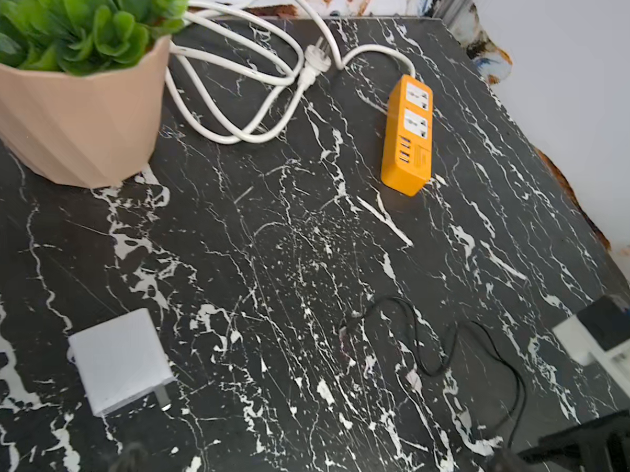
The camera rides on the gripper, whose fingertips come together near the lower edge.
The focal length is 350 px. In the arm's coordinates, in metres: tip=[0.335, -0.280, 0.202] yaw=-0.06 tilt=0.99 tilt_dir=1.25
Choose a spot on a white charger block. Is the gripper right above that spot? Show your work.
White charger block: pixel (123, 365)
Going straight down, the gripper lands at: (220, 463)
Error right in the picture ≈ -0.072 m
Error up in the picture ≈ 0.055 m
Picture right, in the arm's axes = (cos(yaw), sin(yaw)) = (cos(-0.06), sin(-0.06)) = (0.998, -0.060)
Picture up, in the arm's axes = (-sin(yaw), cos(yaw)) = (0.060, 0.998)
Move = error right * picture right + error up * picture up = -0.072 * (0.998, -0.060) + 0.055 * (0.060, 0.998) = (-0.069, 0.059) m
New position = tip + move = (0.335, -0.280) + (-0.069, 0.059) = (0.266, -0.221) m
Distance to move = sqrt((-0.069)^2 + 0.059^2) = 0.091 m
Lined up (within 0.02 m)? 0.091 >= 0.02, so no
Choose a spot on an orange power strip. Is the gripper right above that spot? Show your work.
Orange power strip: pixel (406, 173)
Going straight down, the gripper lands at: (220, 463)
Error right in the picture ≈ 0.169 m
Error up in the picture ≈ 0.273 m
Picture right, in the arm's axes = (cos(yaw), sin(yaw)) = (cos(-0.06), sin(-0.06)) = (0.998, -0.060)
Picture up, in the arm's axes = (-sin(yaw), cos(yaw)) = (0.060, 0.998)
Move = error right * picture right + error up * picture up = 0.169 * (0.998, -0.060) + 0.273 * (0.060, 0.998) = (0.185, 0.262) m
New position = tip + move = (0.335, -0.280) + (0.185, 0.262) = (0.520, -0.018) m
Distance to move = sqrt(0.185^2 + 0.262^2) = 0.321 m
Lined up (within 0.02 m)? 0.321 >= 0.02, so no
